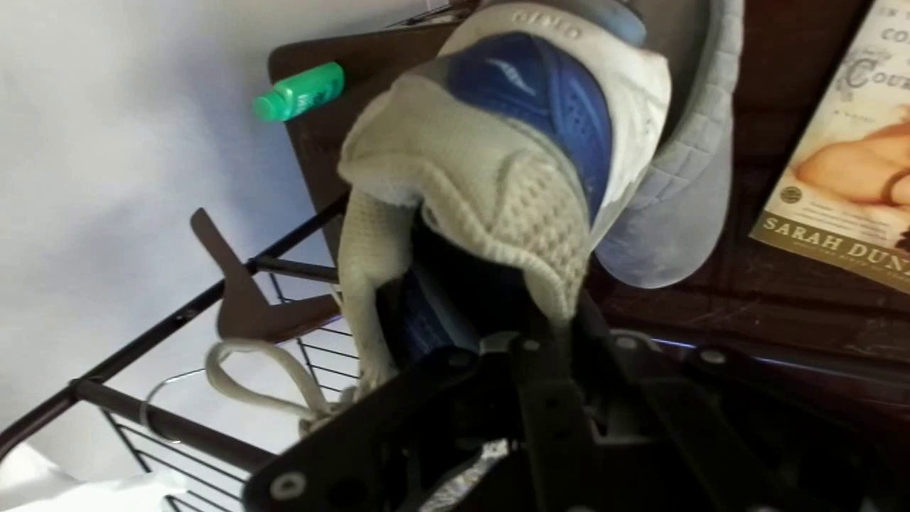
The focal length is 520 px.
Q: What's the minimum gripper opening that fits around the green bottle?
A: roughly 0.032 metres
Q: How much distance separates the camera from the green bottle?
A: roughly 0.484 metres
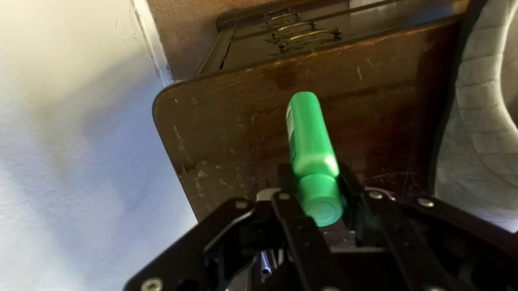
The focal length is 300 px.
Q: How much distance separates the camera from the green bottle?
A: roughly 0.157 metres
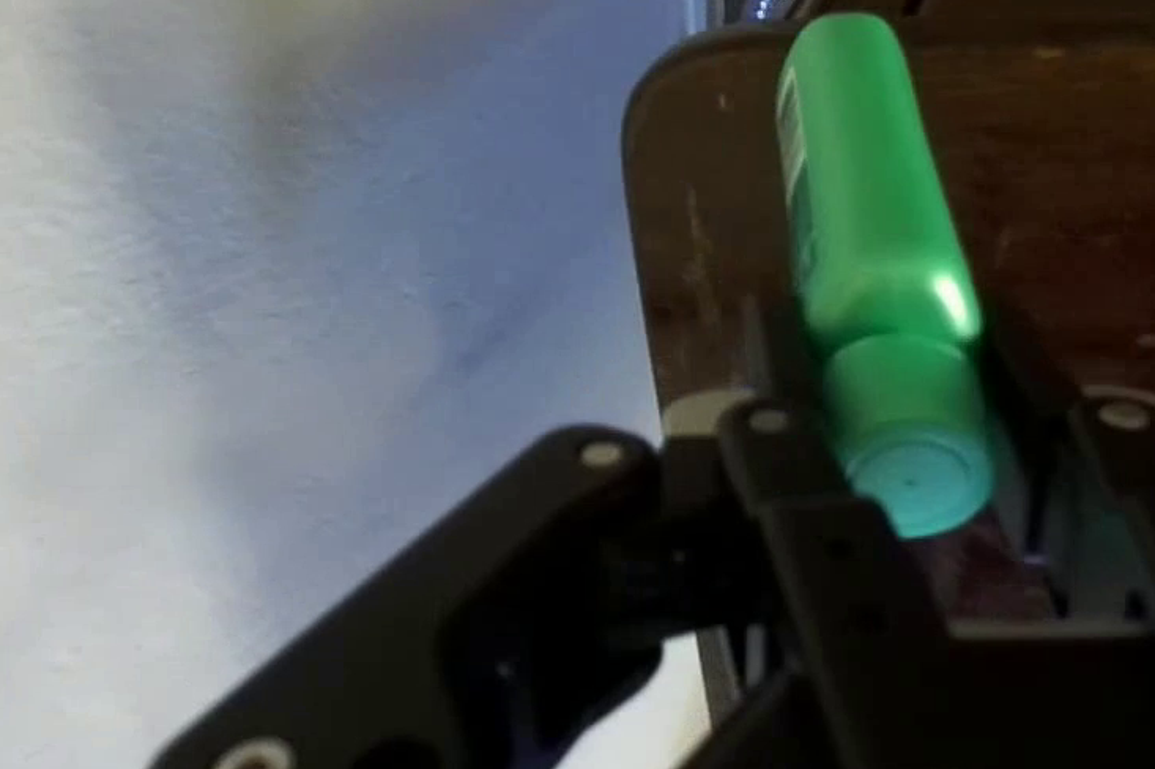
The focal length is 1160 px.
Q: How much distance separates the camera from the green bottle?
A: roughly 0.158 metres
